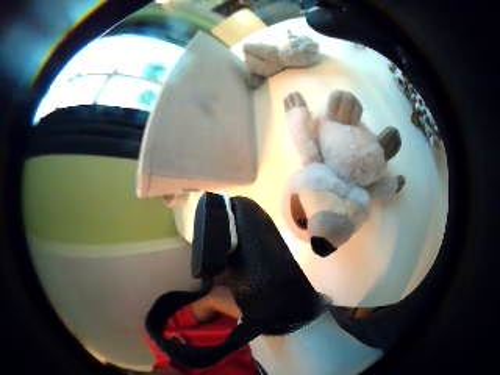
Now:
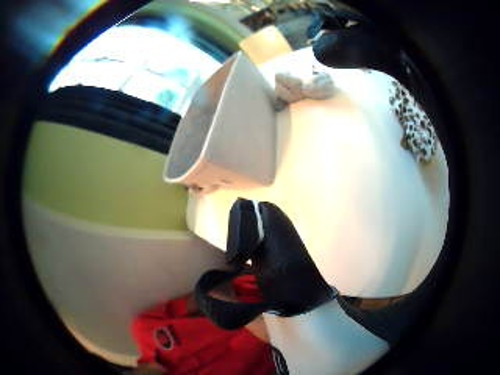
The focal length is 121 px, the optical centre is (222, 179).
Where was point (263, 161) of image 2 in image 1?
[238, 156]
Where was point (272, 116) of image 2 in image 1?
[248, 97]
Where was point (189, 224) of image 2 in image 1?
[179, 230]
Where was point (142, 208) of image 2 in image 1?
[129, 221]
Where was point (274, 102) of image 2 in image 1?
[248, 80]
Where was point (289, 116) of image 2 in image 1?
[268, 94]
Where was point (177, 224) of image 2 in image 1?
[168, 232]
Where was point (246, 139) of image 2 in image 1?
[208, 133]
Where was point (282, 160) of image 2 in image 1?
[264, 149]
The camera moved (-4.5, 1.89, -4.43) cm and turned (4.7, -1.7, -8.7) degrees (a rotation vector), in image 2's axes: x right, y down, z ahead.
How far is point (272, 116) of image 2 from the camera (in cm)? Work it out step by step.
Match in image 1: (248, 97)
Lens distortion: too large to triangulate
Depth by eye: about 26.5 cm
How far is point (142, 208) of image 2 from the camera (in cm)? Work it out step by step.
Match in image 1: (129, 221)
Lens distortion: too large to triangulate
Depth by eye: about 37.4 cm
